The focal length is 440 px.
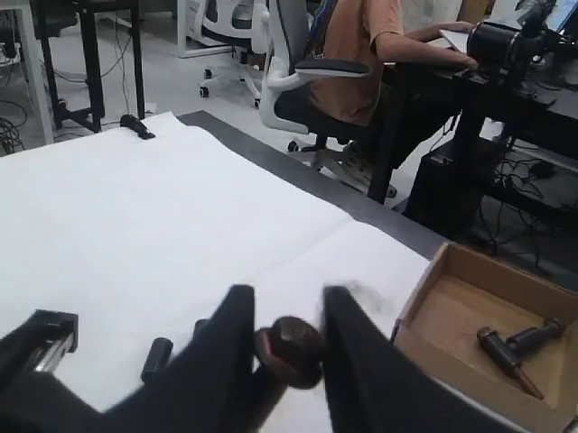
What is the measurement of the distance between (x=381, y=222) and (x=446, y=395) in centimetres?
53.9

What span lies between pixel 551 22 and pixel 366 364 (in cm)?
156.0

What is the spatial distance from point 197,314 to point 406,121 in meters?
1.193

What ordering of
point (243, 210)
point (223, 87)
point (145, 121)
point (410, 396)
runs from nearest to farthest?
point (410, 396) < point (243, 210) < point (145, 121) < point (223, 87)

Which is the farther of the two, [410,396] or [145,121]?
[145,121]

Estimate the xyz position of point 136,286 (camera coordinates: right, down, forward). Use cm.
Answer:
(-15.4, 9.1, 44.7)

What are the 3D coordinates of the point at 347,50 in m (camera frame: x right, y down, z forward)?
(0.197, -0.501, 1.513)

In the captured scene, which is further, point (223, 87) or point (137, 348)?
point (223, 87)

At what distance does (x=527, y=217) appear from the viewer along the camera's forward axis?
6.841ft

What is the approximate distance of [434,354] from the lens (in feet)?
1.284

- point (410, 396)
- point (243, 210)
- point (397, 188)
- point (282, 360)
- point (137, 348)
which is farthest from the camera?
point (397, 188)

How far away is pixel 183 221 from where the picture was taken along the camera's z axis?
1.792 ft

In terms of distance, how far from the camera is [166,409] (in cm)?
6.4

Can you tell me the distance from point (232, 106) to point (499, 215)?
1602 millimetres

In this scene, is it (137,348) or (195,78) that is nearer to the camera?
(137,348)

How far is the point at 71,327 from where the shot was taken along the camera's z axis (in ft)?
0.665

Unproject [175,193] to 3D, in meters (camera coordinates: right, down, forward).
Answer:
(-0.154, -0.004, 0.597)

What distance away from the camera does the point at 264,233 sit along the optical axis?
1.795ft

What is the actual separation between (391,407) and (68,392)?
0.436 ft

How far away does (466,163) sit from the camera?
5.573 feet

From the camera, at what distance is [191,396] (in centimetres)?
6.8

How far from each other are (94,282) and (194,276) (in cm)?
9.8

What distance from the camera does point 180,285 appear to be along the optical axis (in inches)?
17.94
